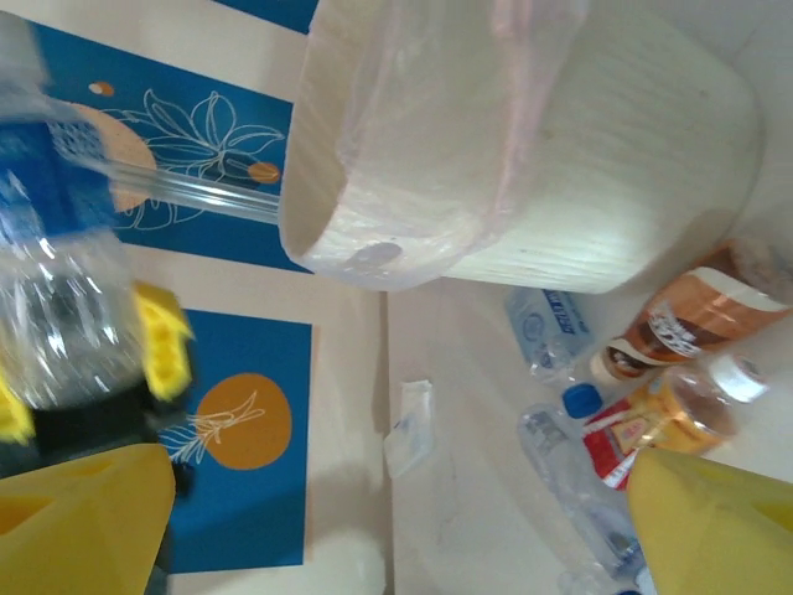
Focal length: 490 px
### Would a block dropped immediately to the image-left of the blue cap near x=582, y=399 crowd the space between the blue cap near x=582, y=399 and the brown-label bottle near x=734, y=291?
no

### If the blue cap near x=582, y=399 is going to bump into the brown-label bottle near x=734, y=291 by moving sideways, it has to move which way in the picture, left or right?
right

